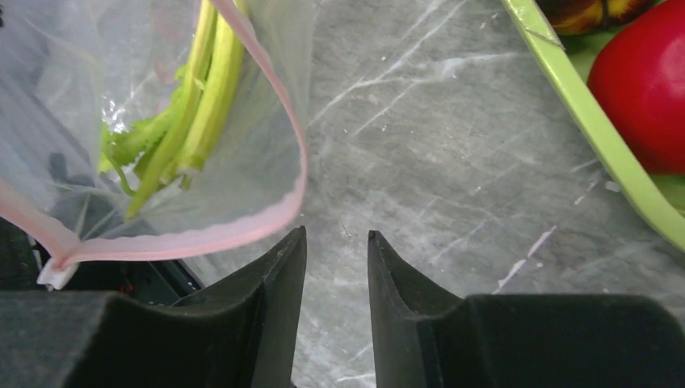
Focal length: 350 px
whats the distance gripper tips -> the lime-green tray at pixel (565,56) 118 mm
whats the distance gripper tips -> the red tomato 139 mm
